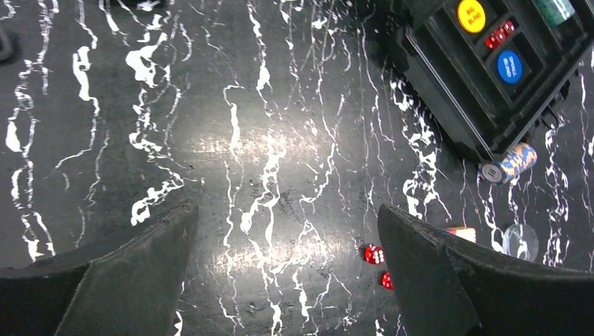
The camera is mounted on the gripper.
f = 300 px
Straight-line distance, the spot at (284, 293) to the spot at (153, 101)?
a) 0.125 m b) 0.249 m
b
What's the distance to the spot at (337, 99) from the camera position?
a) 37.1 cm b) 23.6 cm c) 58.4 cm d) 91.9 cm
a
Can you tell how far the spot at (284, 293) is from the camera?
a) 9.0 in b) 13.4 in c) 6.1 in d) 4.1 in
b
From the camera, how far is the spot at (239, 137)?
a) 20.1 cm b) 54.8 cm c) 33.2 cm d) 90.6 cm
c
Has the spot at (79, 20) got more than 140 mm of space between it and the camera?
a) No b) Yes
b
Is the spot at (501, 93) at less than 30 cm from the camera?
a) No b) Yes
a
